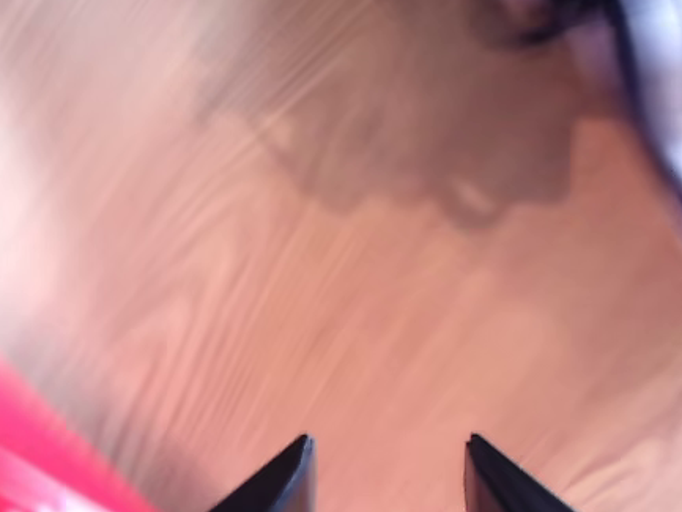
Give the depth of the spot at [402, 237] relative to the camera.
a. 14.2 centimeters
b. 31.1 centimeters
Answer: b. 31.1 centimeters
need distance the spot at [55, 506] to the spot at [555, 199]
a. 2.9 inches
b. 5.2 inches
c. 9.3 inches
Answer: c. 9.3 inches
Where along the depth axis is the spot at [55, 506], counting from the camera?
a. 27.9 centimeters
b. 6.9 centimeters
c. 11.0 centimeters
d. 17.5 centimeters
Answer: a. 27.9 centimeters
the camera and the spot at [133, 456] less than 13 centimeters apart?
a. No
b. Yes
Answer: a. No
